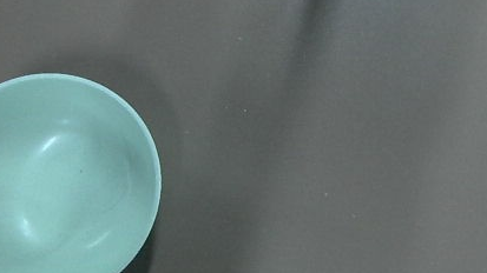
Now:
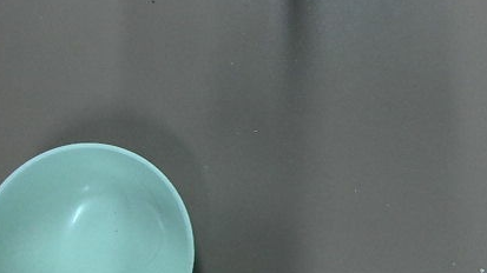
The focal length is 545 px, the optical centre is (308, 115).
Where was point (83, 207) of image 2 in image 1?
[54, 139]
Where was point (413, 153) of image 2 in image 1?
[390, 172]
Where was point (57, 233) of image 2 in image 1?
[21, 158]
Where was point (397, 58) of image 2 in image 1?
[400, 77]
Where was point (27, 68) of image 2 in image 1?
out of view
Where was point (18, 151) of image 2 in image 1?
[2, 66]
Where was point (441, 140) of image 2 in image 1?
[420, 167]
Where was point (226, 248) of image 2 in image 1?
[186, 217]
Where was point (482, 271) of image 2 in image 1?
out of view
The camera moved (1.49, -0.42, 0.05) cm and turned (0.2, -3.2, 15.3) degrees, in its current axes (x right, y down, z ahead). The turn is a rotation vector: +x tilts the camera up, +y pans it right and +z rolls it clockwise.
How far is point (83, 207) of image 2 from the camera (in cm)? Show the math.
In image 1: (54, 139)
Lens distortion: small
With the camera's turn undone = (54, 139) rotated by (-0.2, 3.2, -15.3) degrees = (105, 201)
Disparity in x = 105 - 83 = 22 px
Pixels from centre = 105 - 308 = -203 px
Depth = (focal length · move right - pixels from centre · move ahead) / disparity = (545 · 1.49 - (-203) · 0.05) / 22 = (812.05 - (-10.15)) / 22 = 822.2 / 22 = 37.4 cm
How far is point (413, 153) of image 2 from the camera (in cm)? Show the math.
In image 1: (390, 172)
Lens distortion: small
With the camera's turn undone = (390, 172) rotated by (-0.2, 3.2, -15.3) degrees = (434, 147)
Disparity in x = 434 - 413 = 21 px
Pixels from centre = 434 - 308 = 126 px
Depth = (focal length · move right - pixels from centre · move ahead) / disparity = (545 · 1.49 - 126 · 0.05) / 21 = (812.05 - 6.3) / 21 = 805.75 / 21 = 38.4 cm
